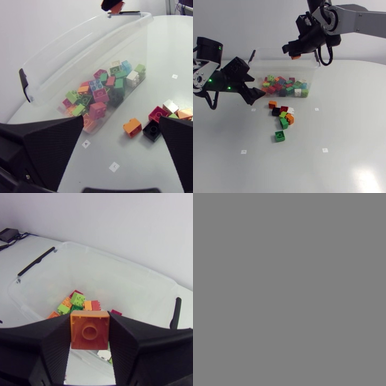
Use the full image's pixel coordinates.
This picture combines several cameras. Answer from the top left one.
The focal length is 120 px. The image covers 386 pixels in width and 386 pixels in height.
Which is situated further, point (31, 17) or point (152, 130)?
point (31, 17)

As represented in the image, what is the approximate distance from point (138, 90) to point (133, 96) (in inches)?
0.91

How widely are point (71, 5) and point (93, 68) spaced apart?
0.480 m

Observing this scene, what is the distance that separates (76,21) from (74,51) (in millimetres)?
310

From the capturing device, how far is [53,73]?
0.300 m

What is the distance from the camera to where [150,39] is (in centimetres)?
45.3

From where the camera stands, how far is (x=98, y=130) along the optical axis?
274 mm

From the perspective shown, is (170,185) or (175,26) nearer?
(170,185)

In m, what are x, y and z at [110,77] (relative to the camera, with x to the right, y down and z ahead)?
(0.025, -0.034, 0.219)

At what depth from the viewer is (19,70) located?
435mm

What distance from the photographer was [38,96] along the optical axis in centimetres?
13.1

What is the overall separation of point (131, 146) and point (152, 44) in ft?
1.337

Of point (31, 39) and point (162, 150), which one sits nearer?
point (162, 150)

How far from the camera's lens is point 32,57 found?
25.7 centimetres

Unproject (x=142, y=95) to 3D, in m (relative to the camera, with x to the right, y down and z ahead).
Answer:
(0.117, -0.003, 0.292)

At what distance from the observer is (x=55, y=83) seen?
0.453ft

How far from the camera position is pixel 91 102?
21.6 cm

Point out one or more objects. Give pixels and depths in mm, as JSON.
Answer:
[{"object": "container", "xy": [83, 59], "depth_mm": 151}]
